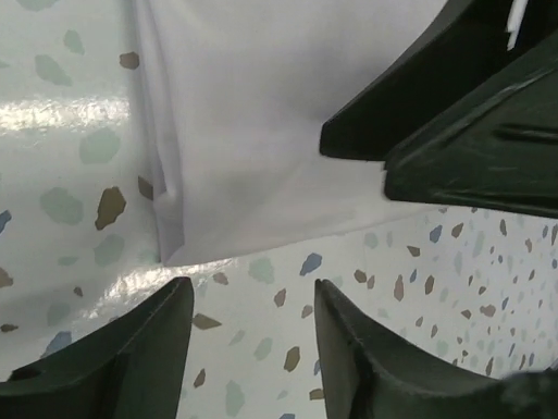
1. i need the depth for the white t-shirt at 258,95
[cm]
23.7cm.
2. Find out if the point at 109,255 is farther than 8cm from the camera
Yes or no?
Yes.
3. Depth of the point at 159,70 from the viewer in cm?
20.3cm.
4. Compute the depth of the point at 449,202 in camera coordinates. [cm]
12.6cm.
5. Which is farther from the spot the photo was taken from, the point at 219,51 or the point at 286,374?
The point at 286,374.
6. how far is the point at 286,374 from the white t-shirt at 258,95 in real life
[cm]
16.9cm.
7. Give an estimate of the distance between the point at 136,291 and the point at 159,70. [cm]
10.7cm.
